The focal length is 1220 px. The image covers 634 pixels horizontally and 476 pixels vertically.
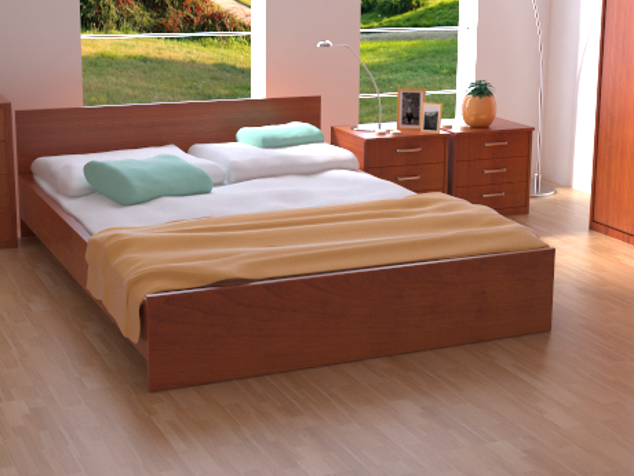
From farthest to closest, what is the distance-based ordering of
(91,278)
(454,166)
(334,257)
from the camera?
(454,166) > (91,278) > (334,257)

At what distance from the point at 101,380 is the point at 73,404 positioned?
0.20 metres

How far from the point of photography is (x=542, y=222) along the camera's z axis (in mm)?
5745

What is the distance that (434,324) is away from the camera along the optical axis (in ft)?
13.2

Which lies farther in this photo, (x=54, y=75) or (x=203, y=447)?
(x=54, y=75)

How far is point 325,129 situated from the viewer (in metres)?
6.15

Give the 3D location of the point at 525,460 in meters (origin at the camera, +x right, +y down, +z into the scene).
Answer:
(0.55, 0.58, 3.21)

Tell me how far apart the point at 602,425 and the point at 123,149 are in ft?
9.21

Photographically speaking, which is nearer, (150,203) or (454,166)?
(150,203)

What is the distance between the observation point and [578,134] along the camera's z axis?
21.0 ft

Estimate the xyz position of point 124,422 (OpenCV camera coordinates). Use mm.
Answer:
(-532, 511, 3440)

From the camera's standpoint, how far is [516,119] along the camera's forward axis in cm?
660

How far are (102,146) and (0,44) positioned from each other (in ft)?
2.06

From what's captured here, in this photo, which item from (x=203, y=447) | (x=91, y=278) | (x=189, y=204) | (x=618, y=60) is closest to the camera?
(x=203, y=447)

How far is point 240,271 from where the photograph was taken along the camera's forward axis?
12.3 ft

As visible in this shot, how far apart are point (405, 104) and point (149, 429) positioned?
270cm

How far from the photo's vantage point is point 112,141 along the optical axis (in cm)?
546

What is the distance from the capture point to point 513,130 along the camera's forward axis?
575 cm

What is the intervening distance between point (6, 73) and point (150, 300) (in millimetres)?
2259

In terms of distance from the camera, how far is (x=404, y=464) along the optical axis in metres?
3.18

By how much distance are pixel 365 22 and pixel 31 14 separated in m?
3.17

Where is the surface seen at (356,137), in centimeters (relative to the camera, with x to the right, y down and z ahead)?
(18, -46, 553)

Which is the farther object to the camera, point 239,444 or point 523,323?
point 523,323
